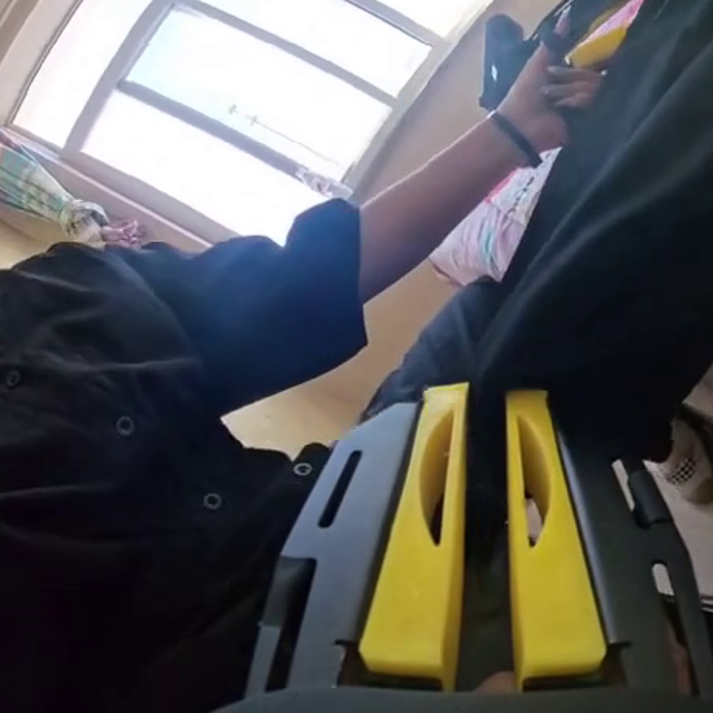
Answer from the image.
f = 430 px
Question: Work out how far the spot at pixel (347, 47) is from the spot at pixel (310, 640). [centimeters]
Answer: 214.1 cm

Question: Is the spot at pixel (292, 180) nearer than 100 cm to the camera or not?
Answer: nope

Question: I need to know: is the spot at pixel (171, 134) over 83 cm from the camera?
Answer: yep

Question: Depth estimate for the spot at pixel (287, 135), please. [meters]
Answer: 1.786 m

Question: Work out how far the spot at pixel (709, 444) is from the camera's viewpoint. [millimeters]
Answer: 650 mm

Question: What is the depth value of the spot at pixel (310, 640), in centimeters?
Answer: 6.1 cm

